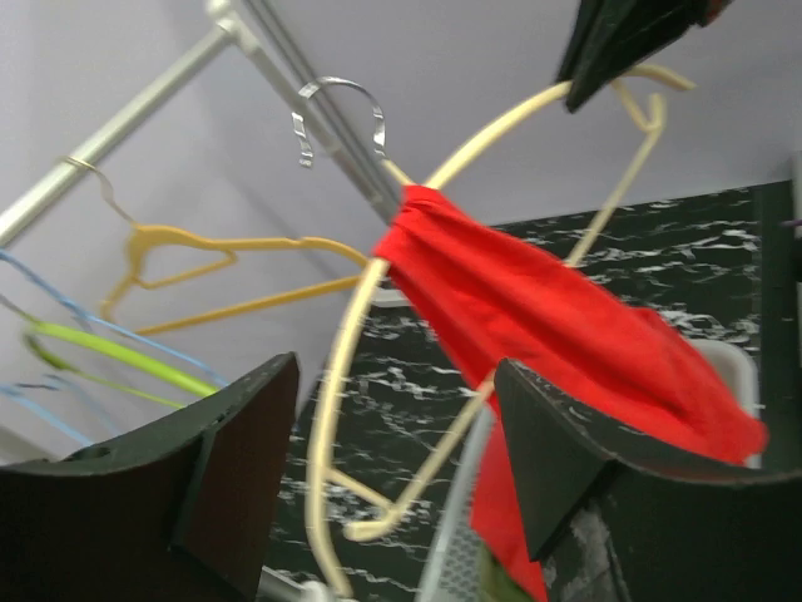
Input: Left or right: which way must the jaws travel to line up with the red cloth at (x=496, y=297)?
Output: Right.
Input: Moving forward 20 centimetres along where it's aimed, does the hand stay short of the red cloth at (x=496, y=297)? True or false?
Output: False.
